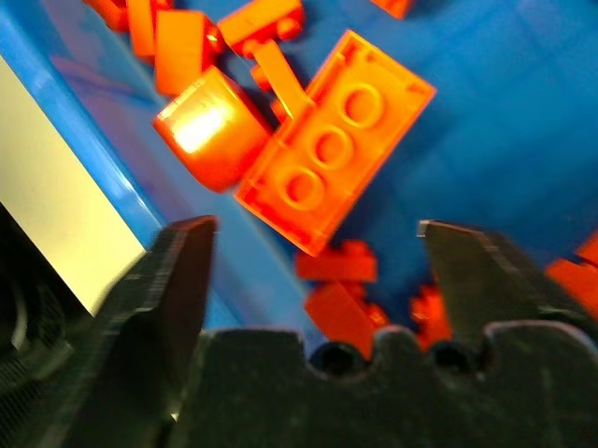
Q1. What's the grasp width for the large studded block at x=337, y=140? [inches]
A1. I'd estimate 1.2 inches.

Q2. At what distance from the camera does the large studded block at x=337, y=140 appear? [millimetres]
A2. I'd say 111 millimetres.

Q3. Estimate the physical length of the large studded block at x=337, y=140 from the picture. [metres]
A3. I'd say 0.059 metres.

